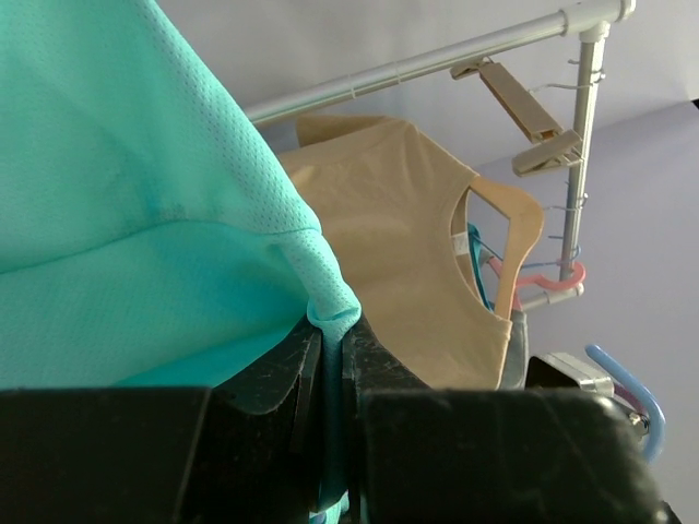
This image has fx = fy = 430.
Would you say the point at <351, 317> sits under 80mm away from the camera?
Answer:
no
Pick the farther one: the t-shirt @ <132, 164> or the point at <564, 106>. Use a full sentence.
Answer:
Of the t-shirt @ <132, 164> and the point at <564, 106>, the more remote from the camera is the point at <564, 106>.
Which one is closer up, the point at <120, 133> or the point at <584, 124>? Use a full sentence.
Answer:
Looking at the point at <120, 133> and the point at <584, 124>, what sits nearer the lens is the point at <120, 133>.
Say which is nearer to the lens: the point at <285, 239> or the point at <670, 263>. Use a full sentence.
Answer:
Weighing the point at <285, 239> against the point at <670, 263> for camera distance, the nearer is the point at <285, 239>.
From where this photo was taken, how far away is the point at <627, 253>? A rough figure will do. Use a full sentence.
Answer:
From where the picture was taken, the point at <627, 253> is about 797mm away.
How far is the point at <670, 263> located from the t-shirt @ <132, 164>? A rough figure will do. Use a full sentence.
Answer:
A straight line from the point at <670, 263> to the t-shirt @ <132, 164> would be 905mm long.
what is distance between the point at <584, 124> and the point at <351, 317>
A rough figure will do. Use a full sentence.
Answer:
As the crow flies, the point at <584, 124> to the point at <351, 317> is 482mm.
